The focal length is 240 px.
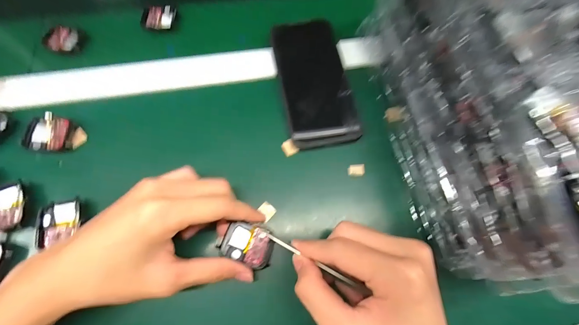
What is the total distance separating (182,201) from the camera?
0.17 metres

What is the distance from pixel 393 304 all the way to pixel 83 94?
0.37 meters

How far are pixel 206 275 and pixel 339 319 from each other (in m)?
0.10

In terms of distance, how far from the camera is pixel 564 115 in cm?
12.6

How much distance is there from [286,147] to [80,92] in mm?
249

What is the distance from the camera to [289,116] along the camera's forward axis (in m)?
0.26

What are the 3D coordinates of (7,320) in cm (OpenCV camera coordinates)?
(-17.7, 9.9, 15.3)

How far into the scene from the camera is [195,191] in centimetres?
18.4

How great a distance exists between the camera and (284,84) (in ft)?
0.89

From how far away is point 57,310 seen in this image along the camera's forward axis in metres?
0.16

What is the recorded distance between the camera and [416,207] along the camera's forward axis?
0.24 metres

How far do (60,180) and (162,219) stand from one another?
168 millimetres

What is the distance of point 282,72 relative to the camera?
27.4cm

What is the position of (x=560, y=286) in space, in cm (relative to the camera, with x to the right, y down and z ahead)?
(15.3, 7.0, 13.7)

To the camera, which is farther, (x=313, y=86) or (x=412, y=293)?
(x=313, y=86)

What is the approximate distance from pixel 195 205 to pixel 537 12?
0.26 metres

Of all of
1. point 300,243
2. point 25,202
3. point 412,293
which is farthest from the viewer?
point 25,202

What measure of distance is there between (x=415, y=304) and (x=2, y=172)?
378 mm

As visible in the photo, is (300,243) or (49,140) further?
(49,140)

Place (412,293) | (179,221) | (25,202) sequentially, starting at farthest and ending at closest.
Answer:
1. (25,202)
2. (179,221)
3. (412,293)

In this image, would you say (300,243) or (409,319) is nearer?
(409,319)

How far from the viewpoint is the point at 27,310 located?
0.511 feet

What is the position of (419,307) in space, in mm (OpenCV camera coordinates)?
(79, 88, 148)
